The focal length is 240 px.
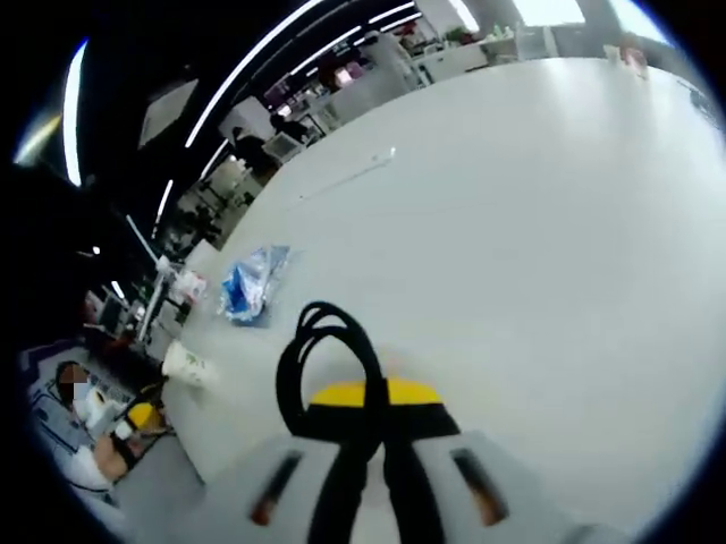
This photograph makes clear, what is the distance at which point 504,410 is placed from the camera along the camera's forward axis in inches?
4.25

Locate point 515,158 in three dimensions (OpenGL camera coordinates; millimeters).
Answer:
(167, 138, -218)

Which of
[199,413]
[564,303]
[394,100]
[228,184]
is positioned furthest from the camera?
[228,184]

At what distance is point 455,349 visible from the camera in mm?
150

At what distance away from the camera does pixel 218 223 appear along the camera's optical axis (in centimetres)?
483.7

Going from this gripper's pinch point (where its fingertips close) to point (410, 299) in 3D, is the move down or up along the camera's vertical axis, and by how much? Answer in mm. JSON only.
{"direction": "up", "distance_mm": 35}

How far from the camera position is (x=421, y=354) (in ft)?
0.53

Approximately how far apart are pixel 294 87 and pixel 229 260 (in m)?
3.35

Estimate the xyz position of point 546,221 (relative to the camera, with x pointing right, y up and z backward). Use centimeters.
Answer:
(14.5, 4.5, -15.8)

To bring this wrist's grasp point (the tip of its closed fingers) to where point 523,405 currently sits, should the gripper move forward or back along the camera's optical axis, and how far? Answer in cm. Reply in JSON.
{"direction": "back", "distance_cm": 2.5}

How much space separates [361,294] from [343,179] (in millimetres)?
304

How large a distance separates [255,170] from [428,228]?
12.623 feet

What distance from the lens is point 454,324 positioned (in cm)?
16.1

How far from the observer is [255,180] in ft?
12.26

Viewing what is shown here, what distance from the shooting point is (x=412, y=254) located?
8.81 inches

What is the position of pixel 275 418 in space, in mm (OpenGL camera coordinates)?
(-100, -146, -194)

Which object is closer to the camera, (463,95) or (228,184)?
(463,95)

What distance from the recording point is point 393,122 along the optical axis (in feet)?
1.73

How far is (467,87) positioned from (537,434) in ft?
2.38

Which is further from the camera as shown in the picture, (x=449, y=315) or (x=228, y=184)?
(x=228, y=184)

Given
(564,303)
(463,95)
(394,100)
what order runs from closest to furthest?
(564,303) → (463,95) → (394,100)

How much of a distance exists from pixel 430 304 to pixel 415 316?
15 millimetres

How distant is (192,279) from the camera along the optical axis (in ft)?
1.24

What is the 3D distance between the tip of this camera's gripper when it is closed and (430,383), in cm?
3.7

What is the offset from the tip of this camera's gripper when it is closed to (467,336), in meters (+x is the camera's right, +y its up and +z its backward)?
(0.053, 0.013, -0.023)

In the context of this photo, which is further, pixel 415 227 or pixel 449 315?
pixel 415 227

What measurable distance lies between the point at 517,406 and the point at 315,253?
0.976ft
